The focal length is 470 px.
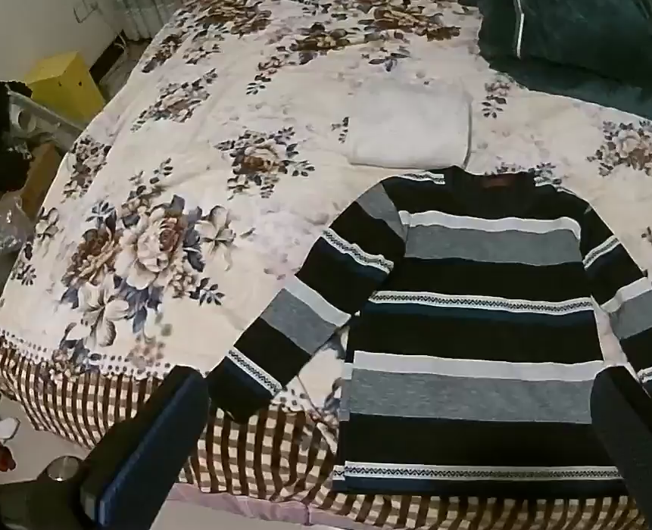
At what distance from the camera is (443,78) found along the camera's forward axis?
990 millimetres

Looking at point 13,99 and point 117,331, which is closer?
point 117,331

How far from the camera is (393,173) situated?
886mm

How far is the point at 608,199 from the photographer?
0.783 meters

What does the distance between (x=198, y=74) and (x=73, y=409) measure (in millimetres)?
876

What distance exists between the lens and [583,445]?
575mm

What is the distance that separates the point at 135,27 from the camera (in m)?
2.025

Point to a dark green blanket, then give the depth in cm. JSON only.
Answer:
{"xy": [622, 31], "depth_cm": 81.3}

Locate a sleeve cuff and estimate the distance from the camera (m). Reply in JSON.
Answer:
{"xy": [251, 383], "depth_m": 0.702}

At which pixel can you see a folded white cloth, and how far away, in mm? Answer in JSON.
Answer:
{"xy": [410, 129], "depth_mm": 869}

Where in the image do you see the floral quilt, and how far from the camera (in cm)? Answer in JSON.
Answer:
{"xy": [152, 250], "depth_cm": 87.4}

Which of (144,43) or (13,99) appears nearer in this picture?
(13,99)

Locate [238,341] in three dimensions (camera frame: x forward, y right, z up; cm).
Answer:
(75.0, -14.7, -12.6)

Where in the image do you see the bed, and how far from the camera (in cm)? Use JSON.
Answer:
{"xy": [243, 99], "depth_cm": 105.1}

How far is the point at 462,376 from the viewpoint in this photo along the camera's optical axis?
66.8 cm

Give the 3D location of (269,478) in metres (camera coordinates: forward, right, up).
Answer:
(0.648, -0.094, -0.325)

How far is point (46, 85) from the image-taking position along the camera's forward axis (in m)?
1.532

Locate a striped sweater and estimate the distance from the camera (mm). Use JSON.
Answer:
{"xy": [470, 326], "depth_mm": 706}

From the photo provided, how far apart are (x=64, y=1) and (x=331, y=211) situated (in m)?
1.873

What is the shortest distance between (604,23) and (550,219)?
539 mm

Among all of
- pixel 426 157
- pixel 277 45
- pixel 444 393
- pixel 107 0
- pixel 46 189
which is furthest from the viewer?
pixel 107 0

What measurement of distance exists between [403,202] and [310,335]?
0.299 meters

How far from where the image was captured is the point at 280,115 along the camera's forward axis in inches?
39.56
